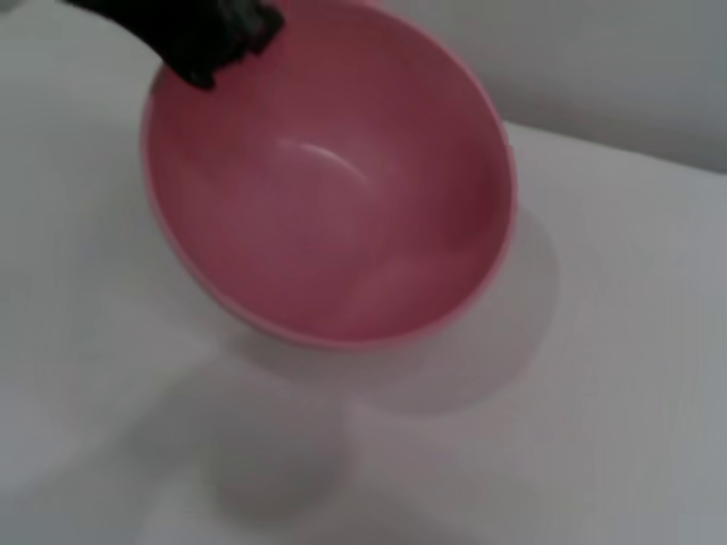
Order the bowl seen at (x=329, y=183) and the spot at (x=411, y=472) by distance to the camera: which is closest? the spot at (x=411, y=472)
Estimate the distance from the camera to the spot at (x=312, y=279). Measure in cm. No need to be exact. 36 centimetres
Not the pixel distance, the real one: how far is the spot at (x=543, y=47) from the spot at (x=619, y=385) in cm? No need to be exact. 22 centimetres
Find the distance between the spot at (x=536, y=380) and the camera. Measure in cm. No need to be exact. 35 centimetres
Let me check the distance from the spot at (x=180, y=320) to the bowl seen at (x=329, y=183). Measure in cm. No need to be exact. 11 centimetres
